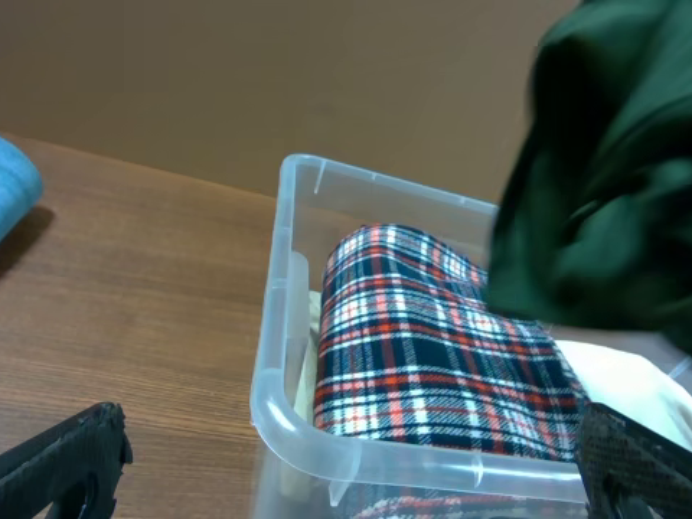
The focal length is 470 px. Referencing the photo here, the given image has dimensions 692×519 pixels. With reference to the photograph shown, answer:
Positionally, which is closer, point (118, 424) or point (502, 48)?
point (118, 424)

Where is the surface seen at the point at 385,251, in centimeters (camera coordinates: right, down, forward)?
(2.8, -0.5, 32.4)

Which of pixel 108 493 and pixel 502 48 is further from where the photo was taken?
pixel 502 48

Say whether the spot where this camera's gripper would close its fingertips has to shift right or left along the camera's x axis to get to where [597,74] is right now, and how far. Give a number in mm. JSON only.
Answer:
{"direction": "right", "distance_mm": 76}

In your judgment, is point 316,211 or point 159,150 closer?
point 316,211

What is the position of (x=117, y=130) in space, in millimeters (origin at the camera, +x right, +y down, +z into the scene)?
(-272, -153, 559)

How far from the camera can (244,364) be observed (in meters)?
0.346

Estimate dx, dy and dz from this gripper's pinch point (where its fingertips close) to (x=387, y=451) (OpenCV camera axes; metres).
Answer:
(0.012, 0.024, 0.046)

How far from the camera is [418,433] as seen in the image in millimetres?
211

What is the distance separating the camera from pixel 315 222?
0.390 meters

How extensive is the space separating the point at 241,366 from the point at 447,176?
395 mm

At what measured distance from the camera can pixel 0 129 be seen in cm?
55.1

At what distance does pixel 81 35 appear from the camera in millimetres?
502

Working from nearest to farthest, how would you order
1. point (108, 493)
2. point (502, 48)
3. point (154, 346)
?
point (108, 493) < point (154, 346) < point (502, 48)

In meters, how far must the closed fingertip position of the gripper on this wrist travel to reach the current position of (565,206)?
0.108

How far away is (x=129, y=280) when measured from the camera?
0.390 metres

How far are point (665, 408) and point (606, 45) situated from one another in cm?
31.9

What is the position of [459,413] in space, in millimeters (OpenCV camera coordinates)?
(54, 74, 222)

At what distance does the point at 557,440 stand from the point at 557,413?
0.022m

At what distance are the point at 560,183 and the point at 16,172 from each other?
0.416m

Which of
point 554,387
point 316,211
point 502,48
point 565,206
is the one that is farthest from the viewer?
point 502,48

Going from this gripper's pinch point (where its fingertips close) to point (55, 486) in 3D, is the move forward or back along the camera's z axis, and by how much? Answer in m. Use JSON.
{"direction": "back", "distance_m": 0.021}

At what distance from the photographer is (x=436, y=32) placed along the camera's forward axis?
0.520 m

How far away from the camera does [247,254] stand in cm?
47.6

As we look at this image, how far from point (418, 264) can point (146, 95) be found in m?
0.399

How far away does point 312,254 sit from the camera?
0.404m

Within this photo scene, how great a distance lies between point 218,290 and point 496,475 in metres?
0.311
